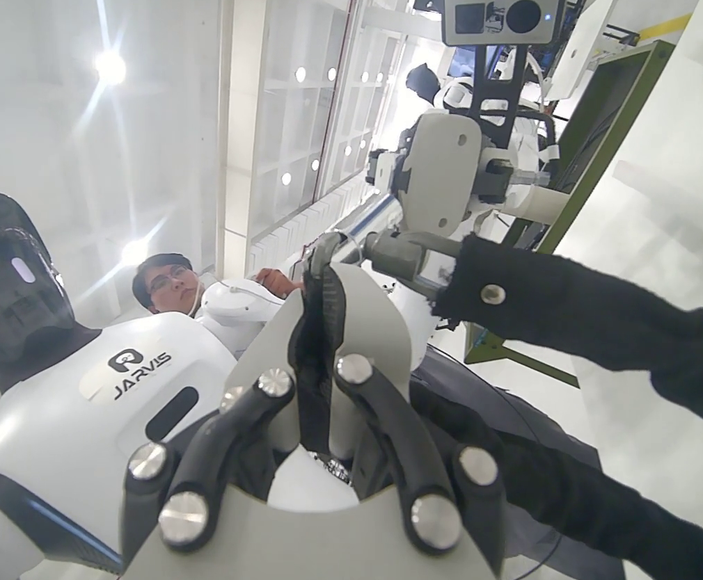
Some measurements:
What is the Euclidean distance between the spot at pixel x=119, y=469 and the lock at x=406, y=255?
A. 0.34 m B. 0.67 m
A

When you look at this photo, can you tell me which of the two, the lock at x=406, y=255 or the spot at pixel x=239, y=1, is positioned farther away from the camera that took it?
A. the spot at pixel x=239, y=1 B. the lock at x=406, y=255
A

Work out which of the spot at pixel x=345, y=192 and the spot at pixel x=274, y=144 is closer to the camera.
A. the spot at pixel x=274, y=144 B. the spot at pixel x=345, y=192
A

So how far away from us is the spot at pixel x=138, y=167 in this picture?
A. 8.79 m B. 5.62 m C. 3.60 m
C

